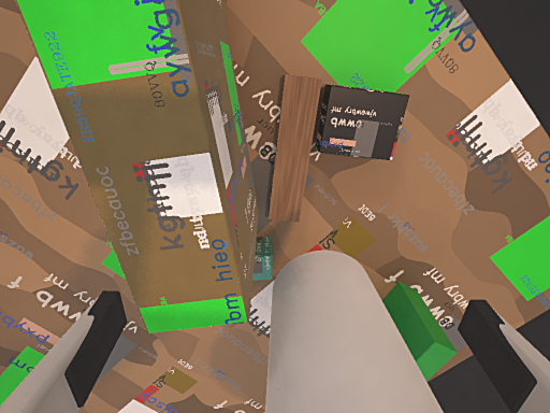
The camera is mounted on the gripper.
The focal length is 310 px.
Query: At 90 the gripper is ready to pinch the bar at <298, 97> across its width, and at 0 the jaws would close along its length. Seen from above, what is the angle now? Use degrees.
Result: 86
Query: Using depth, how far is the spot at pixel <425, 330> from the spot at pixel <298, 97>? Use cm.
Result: 23
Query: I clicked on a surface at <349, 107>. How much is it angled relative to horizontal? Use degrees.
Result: 0
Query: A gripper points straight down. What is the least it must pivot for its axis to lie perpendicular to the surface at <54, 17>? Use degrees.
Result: 0
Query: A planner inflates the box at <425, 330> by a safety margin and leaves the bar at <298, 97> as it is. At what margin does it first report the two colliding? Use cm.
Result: 14
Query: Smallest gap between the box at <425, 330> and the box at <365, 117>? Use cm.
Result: 15
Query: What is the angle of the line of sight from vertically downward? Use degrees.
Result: 24
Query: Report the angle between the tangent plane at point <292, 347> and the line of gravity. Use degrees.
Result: 2
